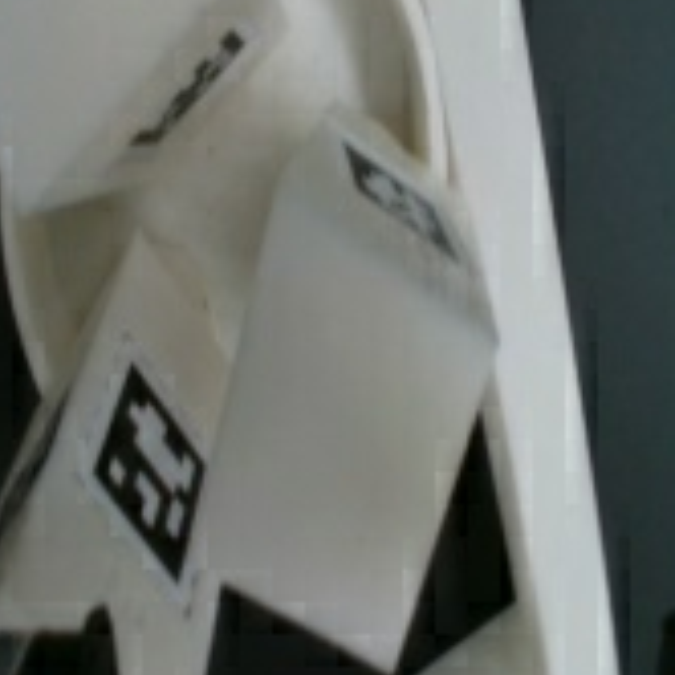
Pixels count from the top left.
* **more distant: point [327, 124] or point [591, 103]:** Point [591, 103]
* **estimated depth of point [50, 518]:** 11.0 cm
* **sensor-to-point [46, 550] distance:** 10.7 cm
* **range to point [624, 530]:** 22.3 cm
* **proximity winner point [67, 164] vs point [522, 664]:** Point [67, 164]
